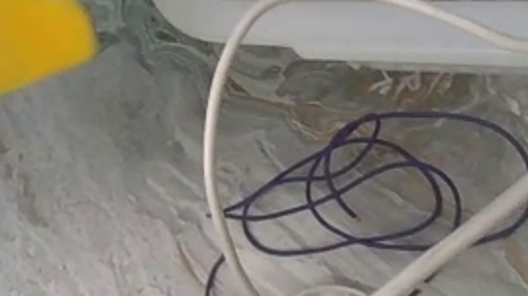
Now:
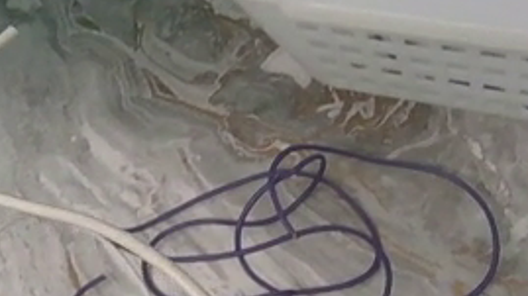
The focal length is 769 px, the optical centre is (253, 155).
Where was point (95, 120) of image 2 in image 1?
[184, 124]
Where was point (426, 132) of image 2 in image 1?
[468, 96]
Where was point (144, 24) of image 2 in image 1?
hidden
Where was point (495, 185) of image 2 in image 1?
out of view
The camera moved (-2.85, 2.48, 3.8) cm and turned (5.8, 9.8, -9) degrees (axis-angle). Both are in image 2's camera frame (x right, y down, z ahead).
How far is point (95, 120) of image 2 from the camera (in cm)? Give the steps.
Match in image 1: (184, 124)
Lens distortion: small
Without the rotation = (184, 124) rotated by (-5.8, -9.8, 9) degrees = (48, 181)
Shift in y = 181 − 120 = 61 px
Pixels from centre = 181 − 155 = 26 px
Depth = (focal length × move down − pixels from centre × move ahead) / shift = (769 × 2.48 − 26 × 3.8) / 61 = (1907.12 − 98.8) / 61 = 1808.32 / 61 = 29.6 cm
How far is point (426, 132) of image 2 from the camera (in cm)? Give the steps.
Match in image 1: (468, 96)
Lens distortion: small
Without the rotation = (468, 96) rotated by (-5.8, -9.8, 9) degrees = (332, 198)
Shift in x = 332 − 426 = -94 px
Pixels from centre = 332 − 253 = 79 px
Depth = (focal length × move right − pixels from centre × move ahead) / shift = (769 × (-2.85) − 79 × 3.8) / (-94) = (-2191.65 − 300.2) / (-94) = -2491.85 / (-94) = 26.5 cm
